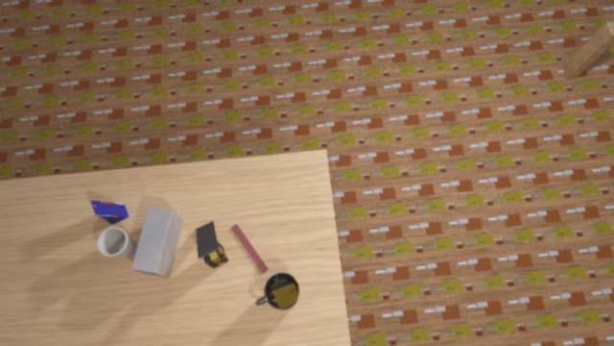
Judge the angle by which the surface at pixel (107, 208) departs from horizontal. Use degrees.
65 degrees
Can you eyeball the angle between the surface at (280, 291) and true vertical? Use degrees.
90 degrees
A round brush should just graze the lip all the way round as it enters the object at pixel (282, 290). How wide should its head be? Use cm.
9 centimetres
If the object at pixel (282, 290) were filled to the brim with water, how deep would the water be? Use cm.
12 centimetres
